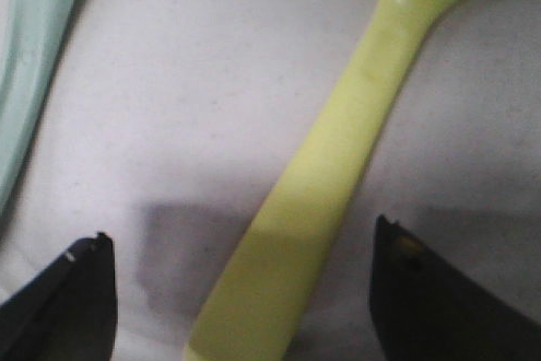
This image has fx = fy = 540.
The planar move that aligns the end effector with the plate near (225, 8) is 0.4 centimeters to the left and 5.1 centimeters up.
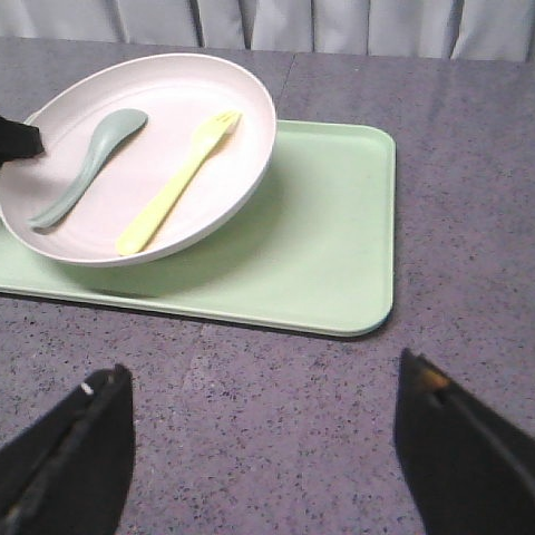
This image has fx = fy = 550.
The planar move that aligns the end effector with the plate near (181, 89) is 6.9 centimeters to the left and 3.6 centimeters up.
